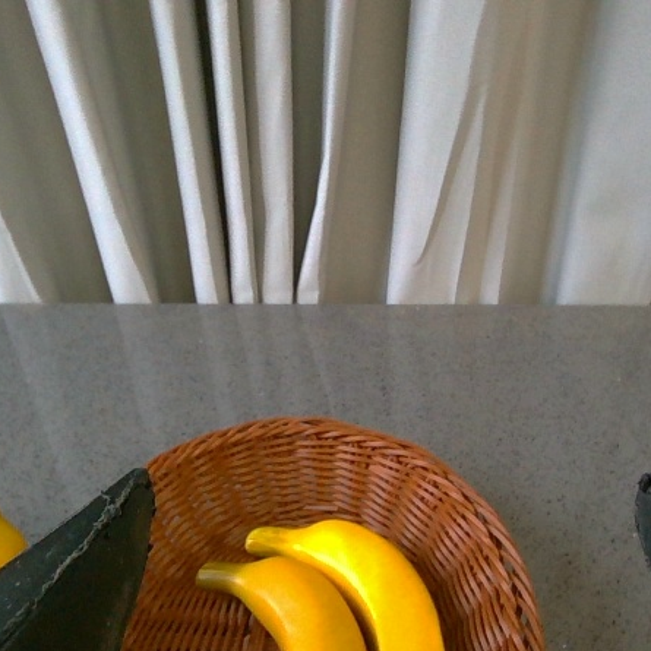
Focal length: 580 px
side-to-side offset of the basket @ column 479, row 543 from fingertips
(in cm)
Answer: 6cm right
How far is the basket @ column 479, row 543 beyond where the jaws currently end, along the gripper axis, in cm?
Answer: 14cm
